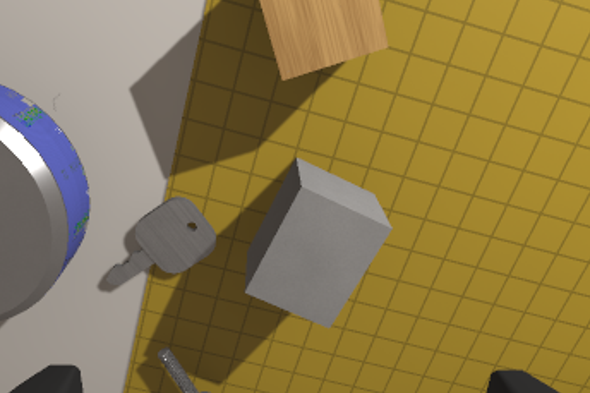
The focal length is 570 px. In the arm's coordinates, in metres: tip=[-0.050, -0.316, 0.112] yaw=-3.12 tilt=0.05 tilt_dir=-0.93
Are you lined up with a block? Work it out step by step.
Block: at (314, 244)
Going straight down, the gripper lands at: (279, 259)
Gap right in the image ≈ 0.012 m
Gap up in the image ≈ 0.006 m
Image right, in the arm's axes = (cos(yaw), sin(yaw)) = (cos(-3.12), sin(-3.12)) = (-1.000, -0.022)
Image up, in the arm's axes = (-sin(yaw), cos(yaw)) = (0.022, -1.000)
Move = gap right * image right + gap up * image up = 0.012 * (-1.000, -0.022) + 0.006 * (0.022, -1.000) = (-0.012, -0.006) m
Goal = tip + move = (-0.050, -0.316) + (-0.012, -0.006) = (-0.062, -0.322) m
Distance to move = sqrt((-0.012)^2 + (-0.006)^2) = 0.013 m
Lined up (within 0.02 m)? 0.013 < 0.02, so yes
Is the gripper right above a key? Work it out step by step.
Key: at (168, 241)
Going straight down, the gripper lands at: (279, 259)
Gap right in the image ≈ -0.041 m
Gap up in the image ≈ -0.008 m (measured parallel to the ground, though from here the point appears above the landing spot)
Image right, in the arm's axes = (cos(yaw), sin(yaw)) = (cos(-3.12), sin(-3.12)) = (-1.000, -0.022)
Image up, in the arm's axes = (-sin(yaw), cos(yaw)) = (0.022, -1.000)
Move = gap right * image right + gap up * image up = -0.041 * (-1.000, -0.022) + (-0.008) * (0.022, -1.000) = (0.041, 0.009) m
Goal = tip + move = (-0.050, -0.316) + (0.041, 0.009) = (-0.009, -0.307) m
Distance to move = sqrt(0.041^2 + 0.009^2) = 0.042 m
Lined up (within 0.02 m)? 0.042 >= 0.02, so no
